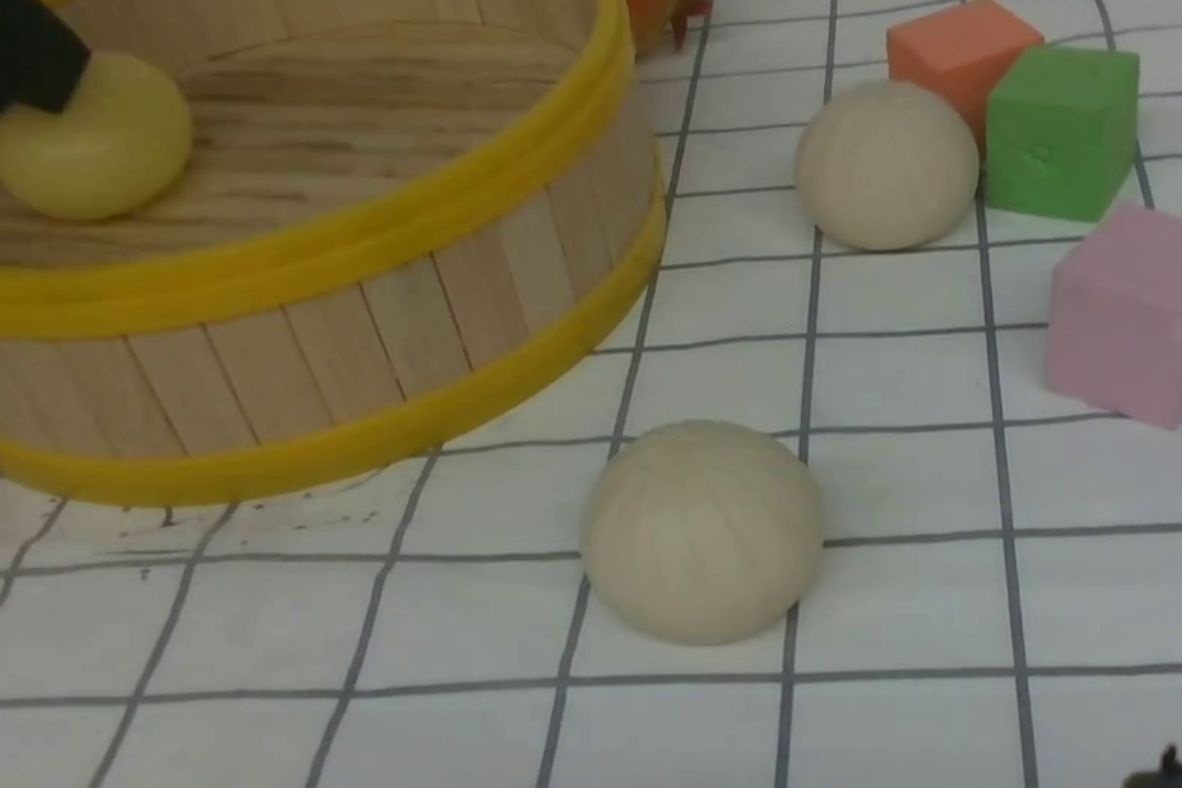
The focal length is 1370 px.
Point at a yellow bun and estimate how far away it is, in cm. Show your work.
Location: (90, 161)
Endpoints: (16, 197), (177, 89)
Size in pixels = sqrt((177 - 16)^2 + (197 - 89)^2) = 194 px
True size: about 5.6 cm
Depth = focal length * true size / size in pixels = 1370 * 5.6 / 194 = 39.5 cm
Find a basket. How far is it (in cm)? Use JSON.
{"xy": [211, 351], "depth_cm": 32.2}
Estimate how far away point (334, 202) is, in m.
0.40
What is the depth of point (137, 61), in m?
0.41
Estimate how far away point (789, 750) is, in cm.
26.6
